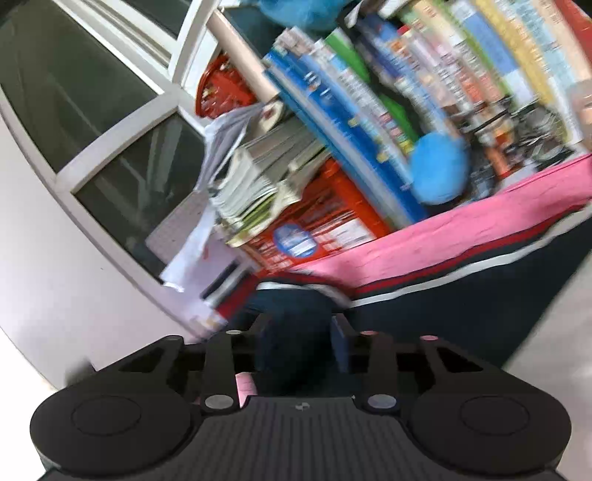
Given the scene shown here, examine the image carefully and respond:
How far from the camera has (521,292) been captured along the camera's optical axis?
0.148 m

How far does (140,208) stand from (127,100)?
0.338 m

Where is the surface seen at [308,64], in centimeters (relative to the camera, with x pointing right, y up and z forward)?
(0.7, 21.2, 25.5)

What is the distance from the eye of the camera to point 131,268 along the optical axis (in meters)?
0.496

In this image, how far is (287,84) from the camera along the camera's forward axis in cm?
27.9

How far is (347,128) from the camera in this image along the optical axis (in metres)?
0.294

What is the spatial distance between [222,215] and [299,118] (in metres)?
0.234

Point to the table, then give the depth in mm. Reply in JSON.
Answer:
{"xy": [444, 237], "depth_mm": 265}

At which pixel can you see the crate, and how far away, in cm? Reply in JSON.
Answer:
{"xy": [333, 215], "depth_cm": 38.8}

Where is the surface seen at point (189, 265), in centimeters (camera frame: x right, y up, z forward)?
(-21.7, -1.8, 50.4)

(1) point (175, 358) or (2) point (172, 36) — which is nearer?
(1) point (175, 358)

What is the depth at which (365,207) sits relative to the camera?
1.133 ft

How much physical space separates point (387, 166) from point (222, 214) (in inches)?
12.10

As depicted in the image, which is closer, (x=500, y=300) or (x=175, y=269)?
(x=500, y=300)

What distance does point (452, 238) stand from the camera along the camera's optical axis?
0.833 feet

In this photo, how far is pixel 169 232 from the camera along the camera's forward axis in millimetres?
570

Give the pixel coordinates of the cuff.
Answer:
[296,283]

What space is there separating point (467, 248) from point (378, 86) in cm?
19.1

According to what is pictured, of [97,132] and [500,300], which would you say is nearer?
[500,300]

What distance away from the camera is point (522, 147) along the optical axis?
213mm
